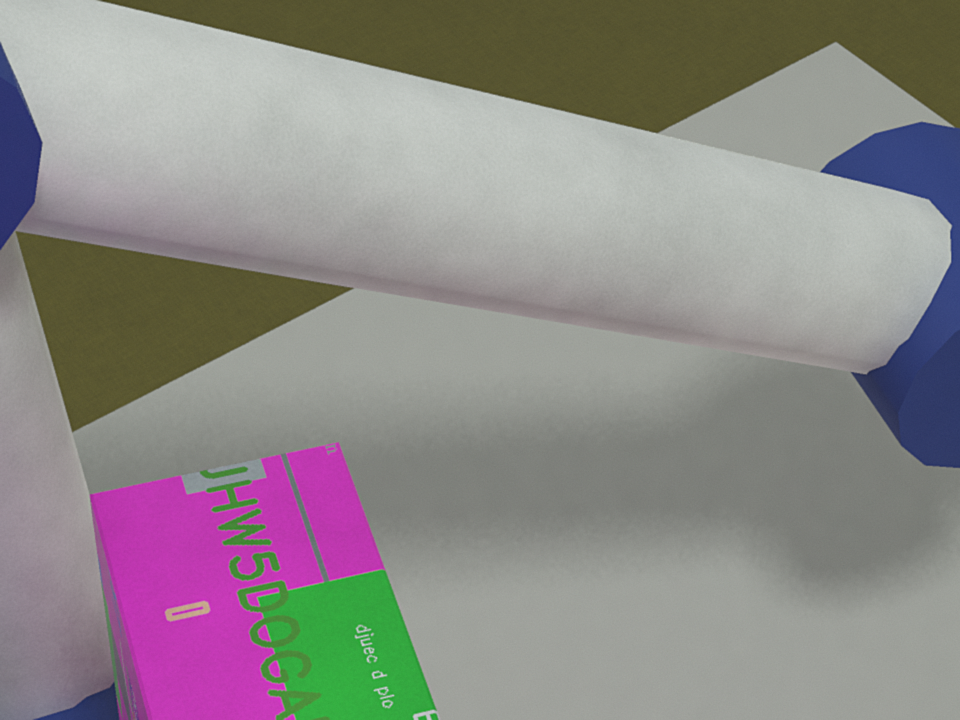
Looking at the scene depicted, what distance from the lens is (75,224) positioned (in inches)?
21.86

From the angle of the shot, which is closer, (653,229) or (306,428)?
(653,229)

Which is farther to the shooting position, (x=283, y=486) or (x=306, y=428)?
(x=306, y=428)

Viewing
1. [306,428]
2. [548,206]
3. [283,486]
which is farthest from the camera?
[306,428]

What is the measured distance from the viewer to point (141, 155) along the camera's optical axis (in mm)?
549

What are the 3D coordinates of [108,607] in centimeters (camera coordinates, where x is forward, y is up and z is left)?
(56.5, -5.8, 8.8)

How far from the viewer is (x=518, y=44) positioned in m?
2.446

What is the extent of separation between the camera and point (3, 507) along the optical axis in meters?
0.607

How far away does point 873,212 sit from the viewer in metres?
0.699

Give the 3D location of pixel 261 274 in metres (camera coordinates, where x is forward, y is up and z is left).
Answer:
(2.198, 0.078, 0.200)

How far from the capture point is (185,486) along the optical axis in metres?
0.552

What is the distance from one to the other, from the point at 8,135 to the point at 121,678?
13.8 cm

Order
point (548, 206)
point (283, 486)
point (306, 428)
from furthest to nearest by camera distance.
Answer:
point (306, 428), point (548, 206), point (283, 486)

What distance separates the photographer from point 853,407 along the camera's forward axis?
0.988 meters

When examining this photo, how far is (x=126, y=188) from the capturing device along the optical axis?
55.1 cm

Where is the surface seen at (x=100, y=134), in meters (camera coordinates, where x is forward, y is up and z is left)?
(0.541, 0.051, 0.086)

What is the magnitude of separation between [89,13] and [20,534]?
14.4 centimetres

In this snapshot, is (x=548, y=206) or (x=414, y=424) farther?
(x=414, y=424)

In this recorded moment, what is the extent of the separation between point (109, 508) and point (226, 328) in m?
1.608

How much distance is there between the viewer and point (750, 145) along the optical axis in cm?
110.3

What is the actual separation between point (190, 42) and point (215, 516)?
0.112m

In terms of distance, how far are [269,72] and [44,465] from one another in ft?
0.392

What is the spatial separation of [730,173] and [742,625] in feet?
0.941
